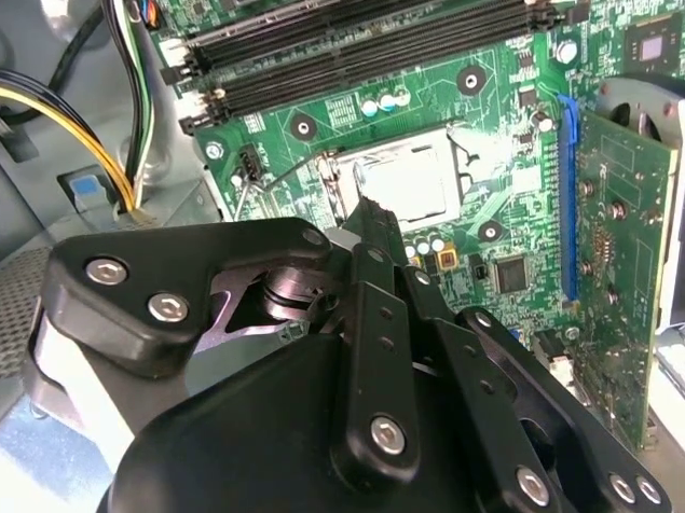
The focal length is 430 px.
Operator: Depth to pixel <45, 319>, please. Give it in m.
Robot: about 0.073 meters
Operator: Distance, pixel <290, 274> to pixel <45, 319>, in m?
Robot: about 0.056 meters
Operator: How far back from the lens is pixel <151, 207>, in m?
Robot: about 0.199 meters
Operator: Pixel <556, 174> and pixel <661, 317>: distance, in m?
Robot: about 0.078 meters
